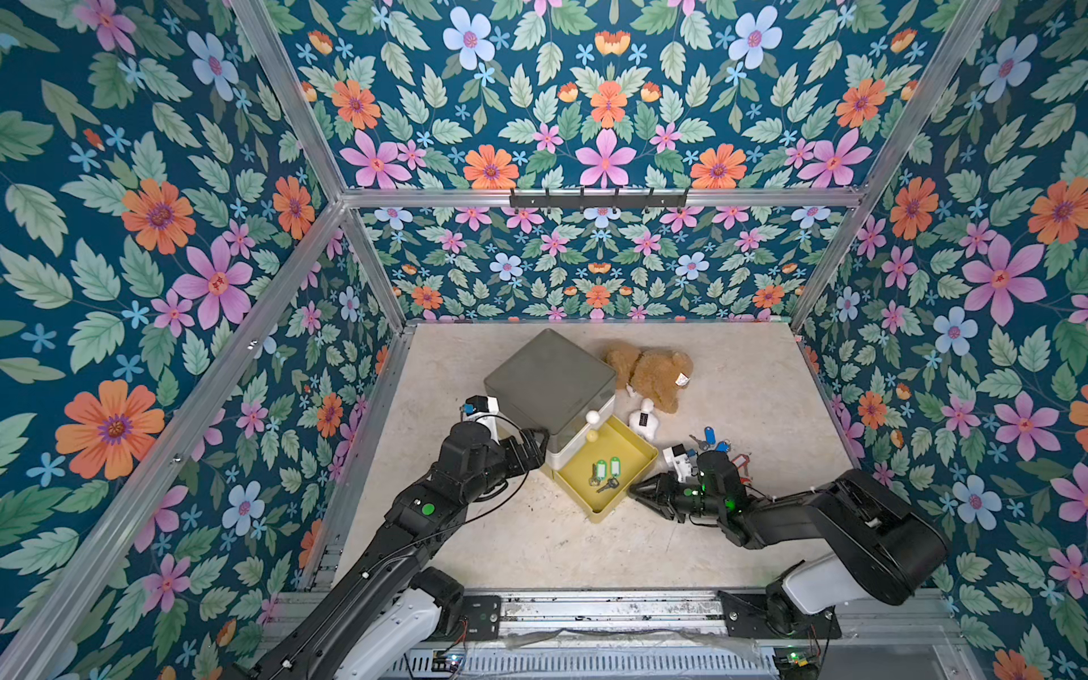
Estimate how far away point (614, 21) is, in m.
0.709
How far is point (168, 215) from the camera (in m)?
0.581
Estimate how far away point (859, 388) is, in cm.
101.0
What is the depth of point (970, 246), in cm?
71.9
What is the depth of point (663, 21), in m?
0.709
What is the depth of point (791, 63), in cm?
76.6
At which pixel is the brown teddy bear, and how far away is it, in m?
(655, 375), 0.970 m
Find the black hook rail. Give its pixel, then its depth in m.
(548, 202), 0.940 m
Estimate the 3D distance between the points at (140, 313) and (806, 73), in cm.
113.1
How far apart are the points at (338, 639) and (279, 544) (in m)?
0.477
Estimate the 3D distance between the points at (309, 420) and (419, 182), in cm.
57.5
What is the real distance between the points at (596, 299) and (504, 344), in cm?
29.8
